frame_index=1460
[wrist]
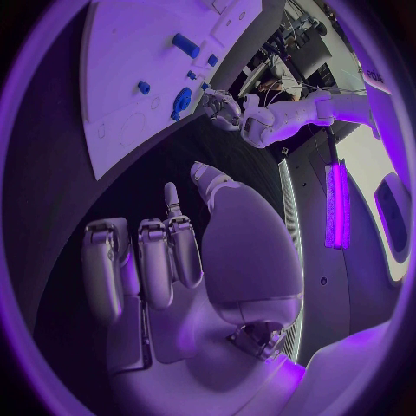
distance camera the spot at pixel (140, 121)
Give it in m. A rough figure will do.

0.2

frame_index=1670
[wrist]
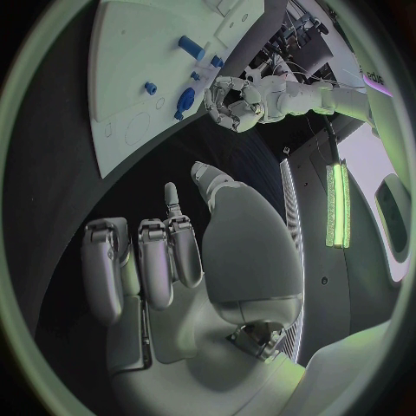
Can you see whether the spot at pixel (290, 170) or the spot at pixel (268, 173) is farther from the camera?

spot at pixel (290, 170)

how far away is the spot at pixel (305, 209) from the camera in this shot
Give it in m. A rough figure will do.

1.7

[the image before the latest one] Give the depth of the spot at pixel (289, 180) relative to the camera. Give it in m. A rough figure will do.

2.3

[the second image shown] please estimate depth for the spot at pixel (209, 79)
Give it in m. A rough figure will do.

0.3

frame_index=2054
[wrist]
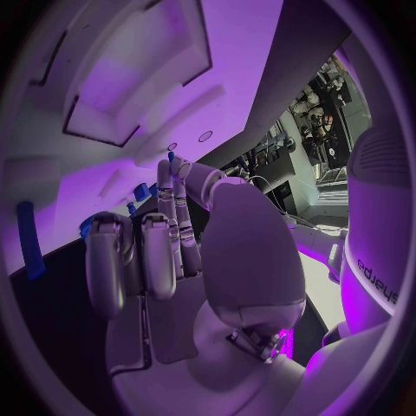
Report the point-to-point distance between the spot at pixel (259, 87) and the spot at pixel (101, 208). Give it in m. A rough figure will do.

0.3

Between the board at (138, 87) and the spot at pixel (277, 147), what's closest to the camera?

board at (138, 87)

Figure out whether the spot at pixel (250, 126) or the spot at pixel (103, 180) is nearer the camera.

spot at pixel (103, 180)

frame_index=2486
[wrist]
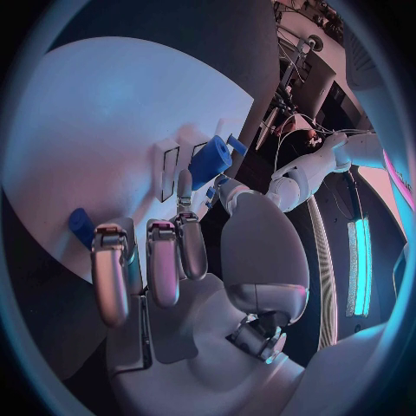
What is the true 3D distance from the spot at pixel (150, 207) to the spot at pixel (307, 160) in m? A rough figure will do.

0.4

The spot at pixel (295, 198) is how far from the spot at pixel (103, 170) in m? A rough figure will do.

0.4

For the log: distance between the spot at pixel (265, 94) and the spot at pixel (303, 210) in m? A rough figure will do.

2.6

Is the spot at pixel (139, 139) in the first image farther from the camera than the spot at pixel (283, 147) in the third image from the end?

no

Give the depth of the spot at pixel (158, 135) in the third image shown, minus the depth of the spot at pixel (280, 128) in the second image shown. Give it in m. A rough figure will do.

-2.2

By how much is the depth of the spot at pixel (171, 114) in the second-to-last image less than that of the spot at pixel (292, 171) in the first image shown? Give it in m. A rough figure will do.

2.2

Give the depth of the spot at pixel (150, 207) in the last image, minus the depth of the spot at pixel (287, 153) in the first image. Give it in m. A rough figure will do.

-2.5

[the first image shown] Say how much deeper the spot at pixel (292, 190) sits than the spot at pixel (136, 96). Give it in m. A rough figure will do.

2.0

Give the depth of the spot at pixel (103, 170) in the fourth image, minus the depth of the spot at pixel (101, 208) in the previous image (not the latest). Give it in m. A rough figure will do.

-0.1

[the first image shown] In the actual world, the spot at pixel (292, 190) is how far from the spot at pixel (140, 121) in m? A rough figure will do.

2.8

